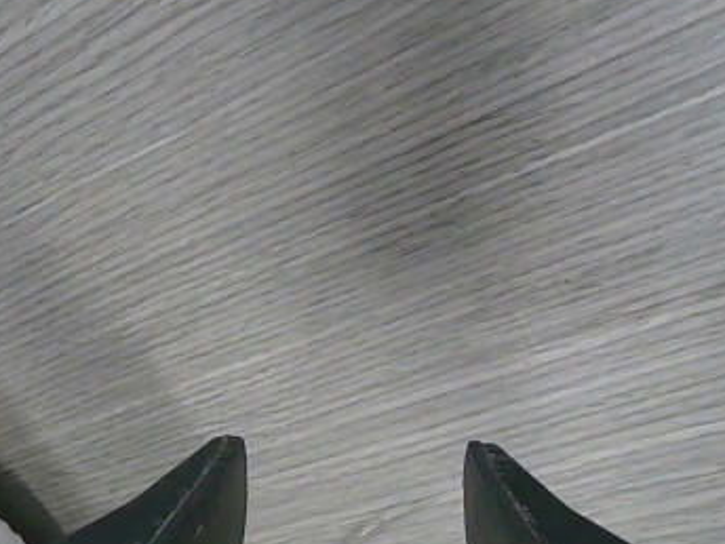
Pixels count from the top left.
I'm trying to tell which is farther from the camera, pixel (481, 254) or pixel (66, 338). Comparing pixel (481, 254) with pixel (66, 338), the object at greater depth is pixel (66, 338).
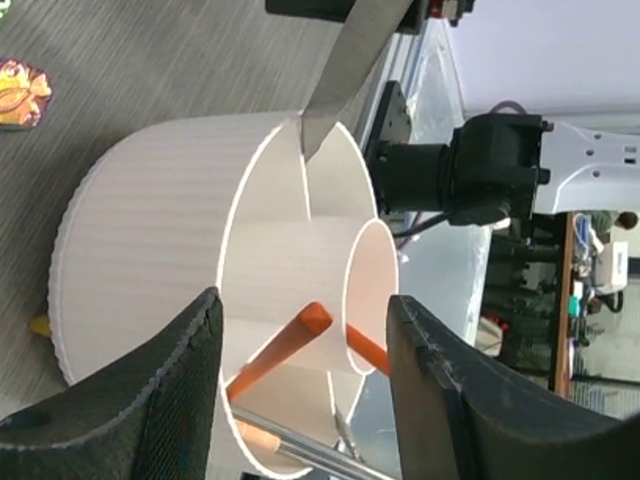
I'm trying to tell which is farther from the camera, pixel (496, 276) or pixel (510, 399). Comparing pixel (496, 276) with pixel (510, 399), the object at greater depth is pixel (496, 276).
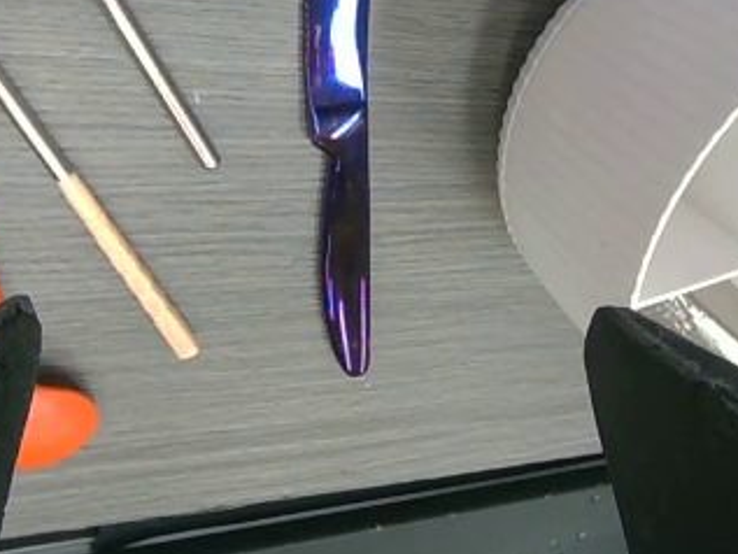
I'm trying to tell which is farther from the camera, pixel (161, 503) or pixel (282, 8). Comparing pixel (161, 503) with pixel (282, 8), the object at greater depth is pixel (161, 503).
